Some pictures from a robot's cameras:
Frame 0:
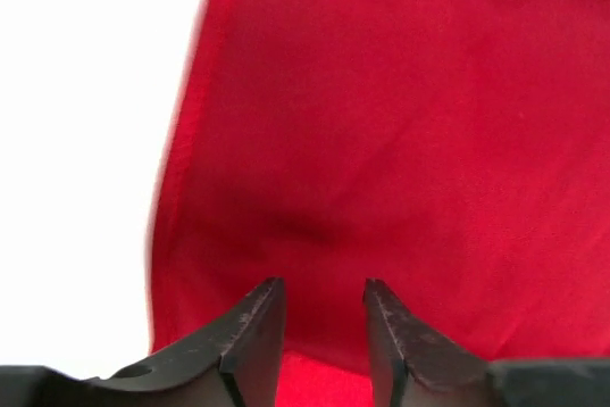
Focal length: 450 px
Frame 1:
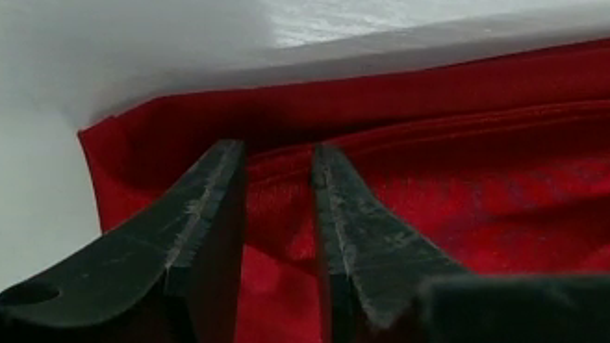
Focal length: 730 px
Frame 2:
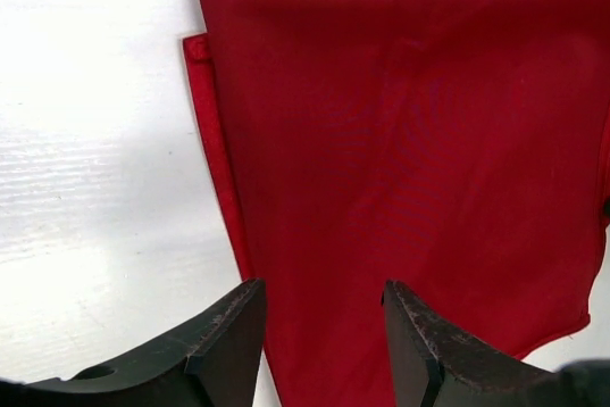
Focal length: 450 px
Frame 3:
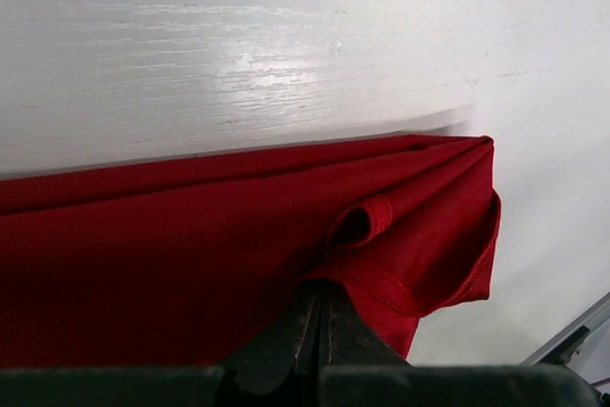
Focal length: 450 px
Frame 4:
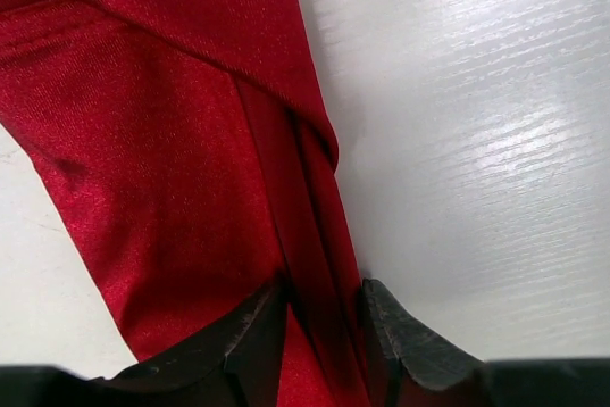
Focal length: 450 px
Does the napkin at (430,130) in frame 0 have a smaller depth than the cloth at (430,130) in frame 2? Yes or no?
Yes

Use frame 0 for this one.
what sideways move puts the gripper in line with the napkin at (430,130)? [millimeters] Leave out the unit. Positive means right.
37

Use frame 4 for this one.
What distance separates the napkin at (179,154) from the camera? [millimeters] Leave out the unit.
134

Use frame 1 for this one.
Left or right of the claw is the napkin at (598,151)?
right

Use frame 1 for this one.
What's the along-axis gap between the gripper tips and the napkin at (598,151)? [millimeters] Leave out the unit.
26

